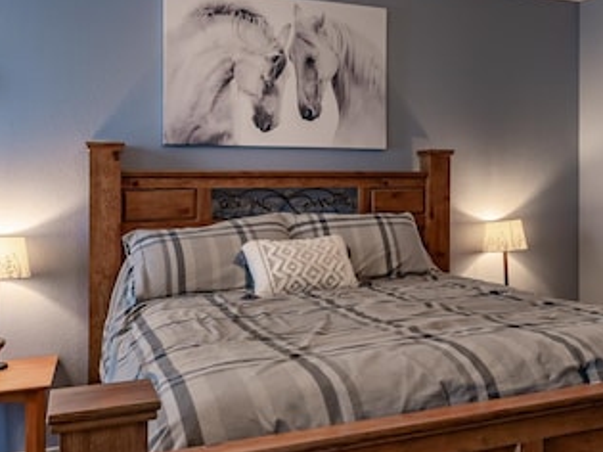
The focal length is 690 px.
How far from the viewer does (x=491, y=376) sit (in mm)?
1575

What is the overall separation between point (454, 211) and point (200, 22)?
1708mm

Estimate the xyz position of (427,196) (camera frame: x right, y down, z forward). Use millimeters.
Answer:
(700, -164, 3743)

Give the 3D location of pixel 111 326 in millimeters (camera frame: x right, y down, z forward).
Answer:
(-707, 382, 2813)

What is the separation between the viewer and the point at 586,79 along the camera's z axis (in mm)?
4081

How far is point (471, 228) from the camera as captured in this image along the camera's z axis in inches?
155

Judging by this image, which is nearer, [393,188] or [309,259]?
[309,259]

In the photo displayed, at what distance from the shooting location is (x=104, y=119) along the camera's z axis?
3385 millimetres

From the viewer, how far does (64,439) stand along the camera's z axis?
1166 mm

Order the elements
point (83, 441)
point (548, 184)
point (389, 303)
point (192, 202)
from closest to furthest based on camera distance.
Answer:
point (83, 441) < point (389, 303) < point (192, 202) < point (548, 184)

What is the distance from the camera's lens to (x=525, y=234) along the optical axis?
400 centimetres

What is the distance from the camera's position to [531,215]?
13.3ft

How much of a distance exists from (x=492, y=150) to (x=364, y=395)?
9.17ft

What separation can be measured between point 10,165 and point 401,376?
7.73 ft

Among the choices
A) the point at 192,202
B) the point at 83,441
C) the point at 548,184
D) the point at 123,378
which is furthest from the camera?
the point at 548,184

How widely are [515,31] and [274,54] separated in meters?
1.52

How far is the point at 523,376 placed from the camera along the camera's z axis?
1598 mm

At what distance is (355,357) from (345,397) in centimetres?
14

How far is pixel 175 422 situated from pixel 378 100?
2.64 meters

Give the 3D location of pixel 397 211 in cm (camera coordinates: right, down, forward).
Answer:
(53, -8, 372)

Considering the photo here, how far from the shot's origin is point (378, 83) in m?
3.72

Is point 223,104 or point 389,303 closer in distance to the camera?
point 389,303

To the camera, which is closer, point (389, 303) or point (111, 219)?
point (389, 303)
